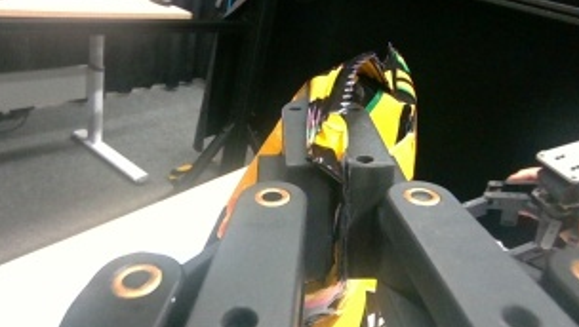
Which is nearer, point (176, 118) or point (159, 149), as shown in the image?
point (159, 149)

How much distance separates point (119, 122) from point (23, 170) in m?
0.620

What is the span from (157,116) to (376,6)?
1507 millimetres

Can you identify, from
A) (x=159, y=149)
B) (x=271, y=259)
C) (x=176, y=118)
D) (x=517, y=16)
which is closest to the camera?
(x=271, y=259)

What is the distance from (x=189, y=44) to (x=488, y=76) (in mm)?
2061

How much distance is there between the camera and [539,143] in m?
1.158

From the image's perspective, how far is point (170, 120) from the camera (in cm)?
239.3

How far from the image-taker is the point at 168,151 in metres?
2.073

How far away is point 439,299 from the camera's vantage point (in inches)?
2.30

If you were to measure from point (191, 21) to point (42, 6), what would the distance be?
0.432 m

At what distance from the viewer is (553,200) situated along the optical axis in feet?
1.565

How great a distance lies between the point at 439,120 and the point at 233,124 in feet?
2.819

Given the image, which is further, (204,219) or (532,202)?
(204,219)

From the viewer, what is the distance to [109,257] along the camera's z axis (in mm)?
491

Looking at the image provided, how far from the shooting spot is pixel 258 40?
1.599 meters

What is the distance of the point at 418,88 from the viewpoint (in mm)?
1340

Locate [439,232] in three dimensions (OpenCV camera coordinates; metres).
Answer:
(0.024, 0.011, 0.067)

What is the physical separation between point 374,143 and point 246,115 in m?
1.696

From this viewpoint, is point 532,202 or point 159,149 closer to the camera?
point 532,202

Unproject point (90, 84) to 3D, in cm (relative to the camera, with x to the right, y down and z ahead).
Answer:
(-86.8, -34.6, 178.2)

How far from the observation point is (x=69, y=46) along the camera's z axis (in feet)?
6.809

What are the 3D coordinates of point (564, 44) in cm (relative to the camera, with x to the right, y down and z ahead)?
(72.8, -31.5, 106.5)

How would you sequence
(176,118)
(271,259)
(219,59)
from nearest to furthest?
(271,259)
(219,59)
(176,118)
